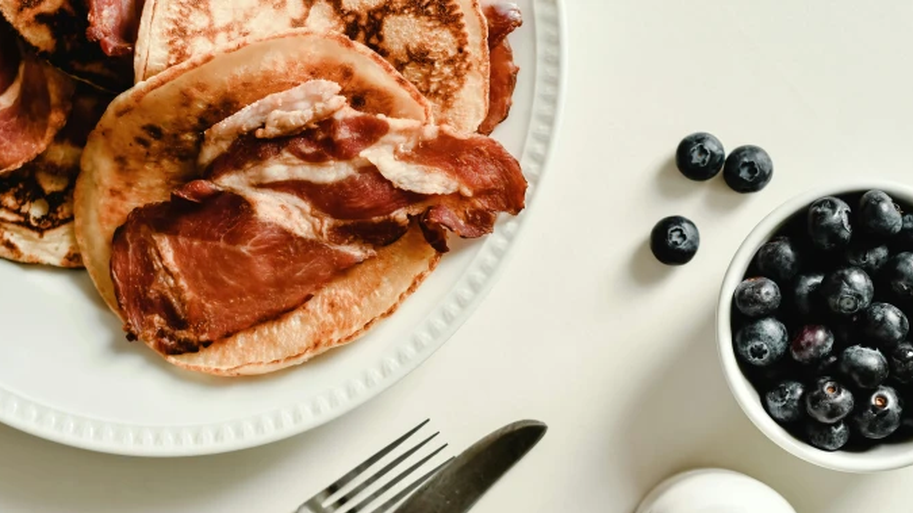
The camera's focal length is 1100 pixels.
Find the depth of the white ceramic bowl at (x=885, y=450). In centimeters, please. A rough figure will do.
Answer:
32 cm
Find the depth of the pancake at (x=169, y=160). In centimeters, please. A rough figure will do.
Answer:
33 cm
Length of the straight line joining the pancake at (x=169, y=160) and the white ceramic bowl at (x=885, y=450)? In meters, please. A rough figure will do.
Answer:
0.23 m
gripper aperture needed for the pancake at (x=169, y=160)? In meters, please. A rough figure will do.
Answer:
0.11 m
